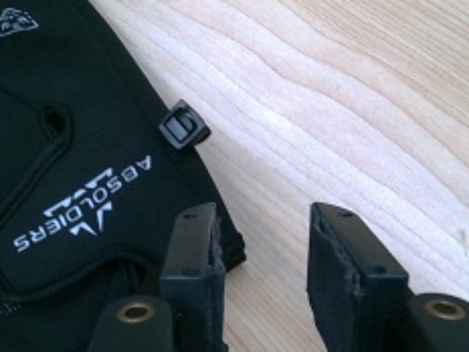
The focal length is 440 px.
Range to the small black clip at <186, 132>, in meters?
In camera coordinates, the small black clip at <186, 132> has a depth of 0.143 m.

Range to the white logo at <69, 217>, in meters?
In camera coordinates, the white logo at <69, 217> has a depth of 0.139 m.

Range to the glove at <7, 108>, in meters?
In camera coordinates, the glove at <7, 108> has a depth of 0.150 m.

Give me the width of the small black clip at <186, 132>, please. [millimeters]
Side to side, the width of the small black clip at <186, 132> is about 13 mm.

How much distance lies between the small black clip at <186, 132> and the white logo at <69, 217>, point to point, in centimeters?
The distance separating the small black clip at <186, 132> and the white logo at <69, 217> is roughly 4.6 cm.

